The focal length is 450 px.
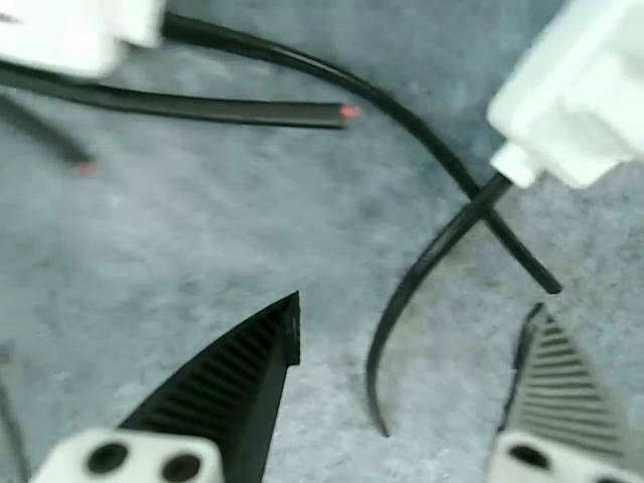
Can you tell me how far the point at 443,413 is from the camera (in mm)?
183

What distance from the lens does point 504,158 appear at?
117 mm

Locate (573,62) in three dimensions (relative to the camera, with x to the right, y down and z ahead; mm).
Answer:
(53, -38, 96)

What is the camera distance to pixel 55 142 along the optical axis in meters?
0.121

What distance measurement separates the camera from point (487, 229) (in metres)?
0.140

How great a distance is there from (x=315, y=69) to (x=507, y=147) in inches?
2.06

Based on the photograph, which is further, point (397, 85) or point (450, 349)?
point (450, 349)

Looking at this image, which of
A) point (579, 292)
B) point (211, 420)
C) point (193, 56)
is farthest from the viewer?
point (579, 292)

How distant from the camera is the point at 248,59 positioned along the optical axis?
0.366 feet

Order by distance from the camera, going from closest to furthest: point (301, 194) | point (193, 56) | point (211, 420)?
point (211, 420), point (193, 56), point (301, 194)

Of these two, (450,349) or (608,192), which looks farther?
(450,349)

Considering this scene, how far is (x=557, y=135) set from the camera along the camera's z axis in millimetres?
104

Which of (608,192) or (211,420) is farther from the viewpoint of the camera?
(608,192)

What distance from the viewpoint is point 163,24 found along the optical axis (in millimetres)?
104

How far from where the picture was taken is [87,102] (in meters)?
0.115

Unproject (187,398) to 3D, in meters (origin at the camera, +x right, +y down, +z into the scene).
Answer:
(-0.026, 0.031, 0.089)

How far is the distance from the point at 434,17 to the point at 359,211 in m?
0.054

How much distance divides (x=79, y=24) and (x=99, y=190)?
4.9 centimetres

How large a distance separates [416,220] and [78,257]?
0.104m

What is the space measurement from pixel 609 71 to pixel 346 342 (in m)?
0.111

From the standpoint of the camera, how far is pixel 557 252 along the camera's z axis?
0.477 feet

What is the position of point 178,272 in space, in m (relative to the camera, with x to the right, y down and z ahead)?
(-0.045, 0.010, 0.144)

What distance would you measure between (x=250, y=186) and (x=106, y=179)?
0.040m
